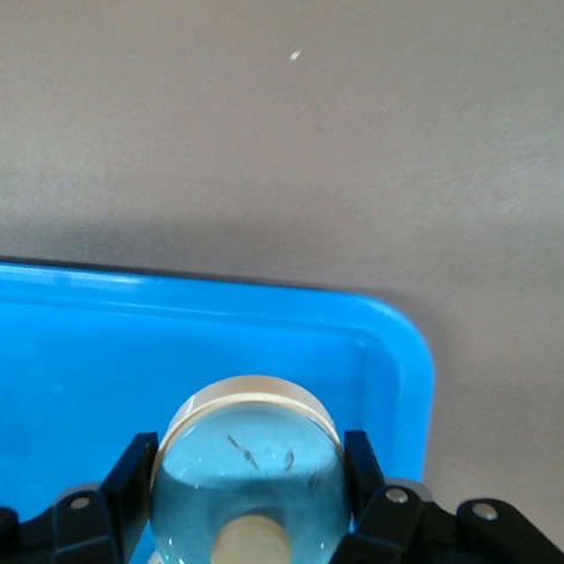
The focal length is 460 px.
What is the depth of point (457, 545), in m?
0.101
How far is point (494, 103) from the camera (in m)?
0.200
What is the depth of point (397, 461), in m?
0.194
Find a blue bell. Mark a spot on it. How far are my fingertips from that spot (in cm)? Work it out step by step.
Where the fingertips would meet: pixel (250, 449), depth ~ 16.4 cm
Blue bell: pixel (250, 470), depth ~ 11.7 cm
Ahead = object depth - fingertip depth = 11.7 - 16.4 = -4.7 cm
Right of the fingertips ~ 0.3 cm
Down from the fingertips ~ -1.2 cm
Total distance = sqrt(ahead**2 + right**2 + down**2) = sqrt((-4.7)**2 + 0.3**2 + (-1.2)**2) = 4.9 cm
